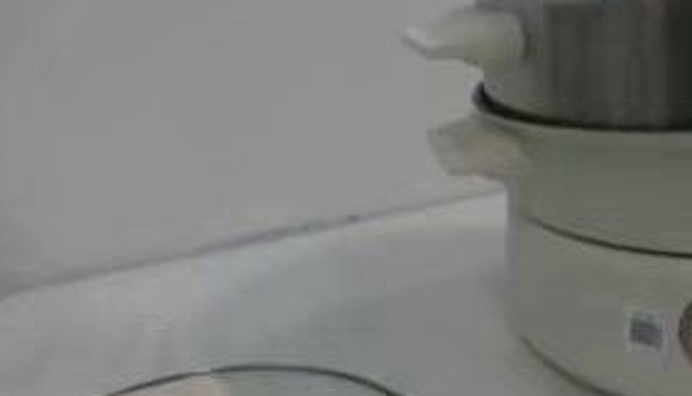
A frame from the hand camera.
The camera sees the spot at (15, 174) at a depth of 71.5 cm.
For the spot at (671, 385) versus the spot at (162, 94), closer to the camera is the spot at (671, 385).
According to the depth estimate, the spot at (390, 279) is 62.0 cm from the camera.
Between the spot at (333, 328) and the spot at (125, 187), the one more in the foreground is the spot at (333, 328).
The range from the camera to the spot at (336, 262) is 67.2 cm.
